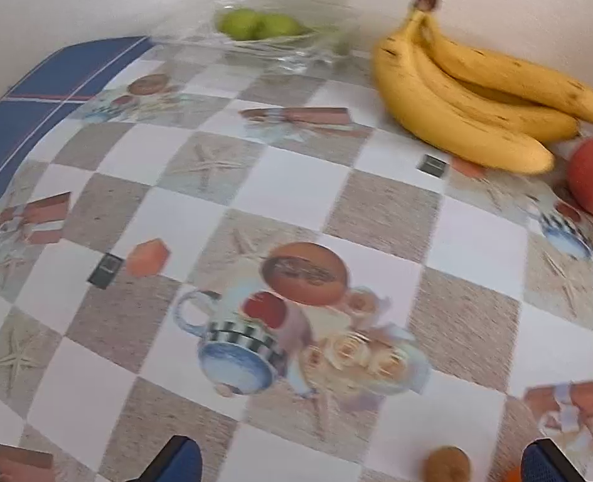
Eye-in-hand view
Q: Looking at this photo, what's the depth of the surface at (132, 413)? (in centimetres) No need to be exact.
A: Roughly 18 cm.
Q: dist the surface at (228, 5) to the surface at (397, 479)? (in centimetres) No need to be exact.
A: Roughly 48 cm.
Q: What's the distance to the small brown fruit from the camera position? (in centimetres) No need to be exact.
A: Roughly 14 cm.
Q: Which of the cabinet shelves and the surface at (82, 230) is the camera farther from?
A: No cabinet shelves visible.
